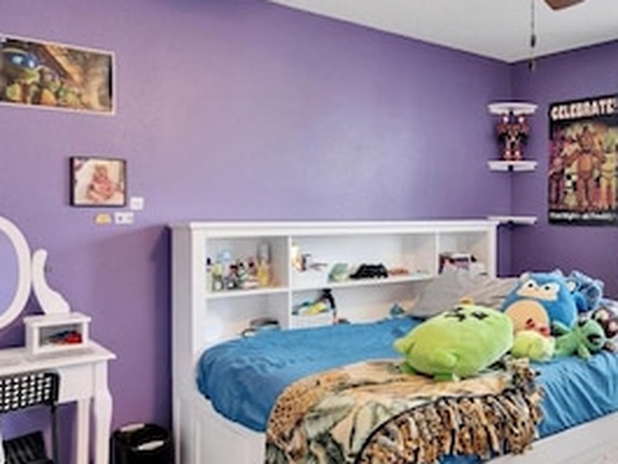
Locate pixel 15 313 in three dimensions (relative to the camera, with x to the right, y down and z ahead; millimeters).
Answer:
(-1209, 360, 3094)

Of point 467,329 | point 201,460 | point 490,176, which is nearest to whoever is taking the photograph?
point 467,329

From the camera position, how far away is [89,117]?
3301 millimetres

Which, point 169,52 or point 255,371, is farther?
point 169,52

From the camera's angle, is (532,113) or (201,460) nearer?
(201,460)

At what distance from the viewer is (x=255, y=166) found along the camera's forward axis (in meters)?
3.70

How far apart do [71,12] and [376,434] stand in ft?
8.02

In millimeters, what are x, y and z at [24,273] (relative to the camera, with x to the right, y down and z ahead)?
(-1178, 189, 3111)

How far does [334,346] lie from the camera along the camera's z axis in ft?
9.74

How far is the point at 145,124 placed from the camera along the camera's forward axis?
11.2 feet

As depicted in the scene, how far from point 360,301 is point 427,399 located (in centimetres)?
200

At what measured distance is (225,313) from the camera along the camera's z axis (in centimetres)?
361

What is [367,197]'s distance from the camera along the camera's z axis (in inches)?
163

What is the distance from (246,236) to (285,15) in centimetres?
130

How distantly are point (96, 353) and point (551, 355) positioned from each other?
1925mm

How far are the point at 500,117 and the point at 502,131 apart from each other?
0.48 ft

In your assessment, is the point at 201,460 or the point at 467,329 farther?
the point at 201,460

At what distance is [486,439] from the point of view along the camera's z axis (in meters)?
2.01

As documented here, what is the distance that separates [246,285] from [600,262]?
7.81 feet

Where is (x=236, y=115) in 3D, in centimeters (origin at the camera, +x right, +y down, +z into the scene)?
(-35, -63, 364)

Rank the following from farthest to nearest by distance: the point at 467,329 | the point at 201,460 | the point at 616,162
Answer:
the point at 616,162, the point at 201,460, the point at 467,329

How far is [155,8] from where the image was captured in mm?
3412

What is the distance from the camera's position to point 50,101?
10.5 ft
